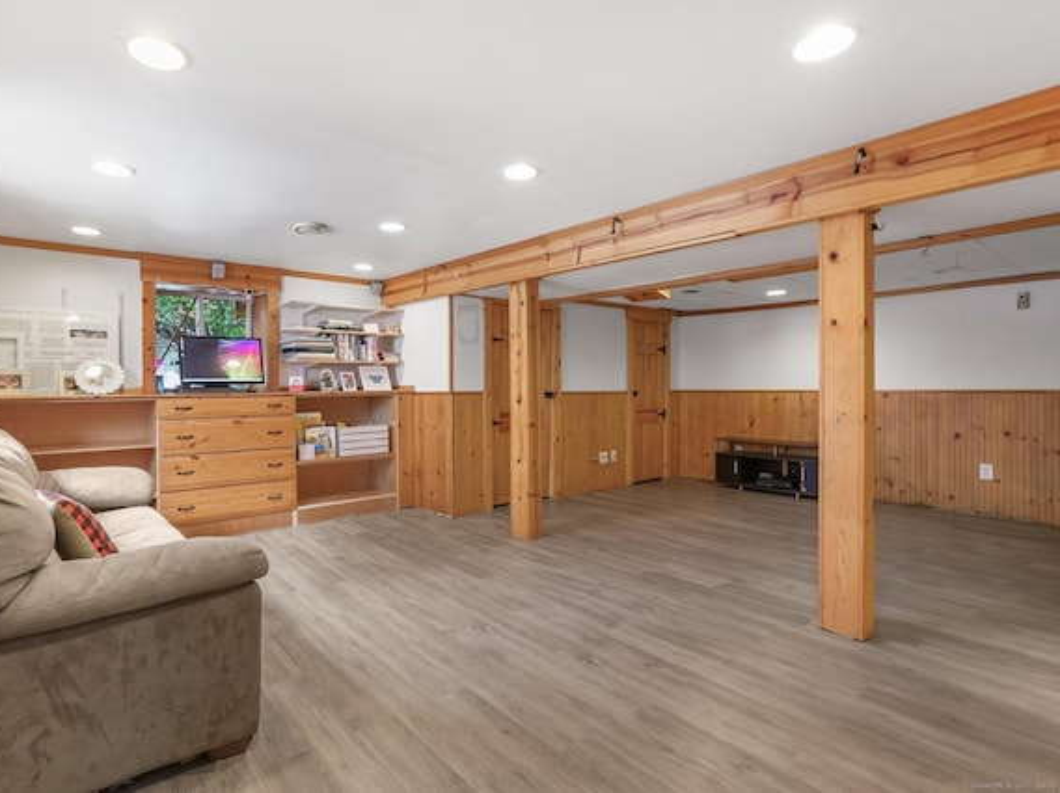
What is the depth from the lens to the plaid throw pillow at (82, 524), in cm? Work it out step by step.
Opposite edges: (50, 491), (72, 559)
Actual size across the view: about 24.8 cm
Apparent size = sqrt((72 - 50)^2 + (559 - 491)^2) = 71 px
Focal length: about 570 px
Depth = focal length * actual size / apparent size = 570 * 24.8 / 71 = 199.1 cm
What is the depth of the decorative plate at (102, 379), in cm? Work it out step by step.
Opposite edges: (73, 377), (125, 377)
Actual size across the view: about 37.7 cm
Apparent size = 125 - 73 = 52 px
Depth = focal length * actual size / apparent size = 570 * 37.7 / 52 = 413.2 cm
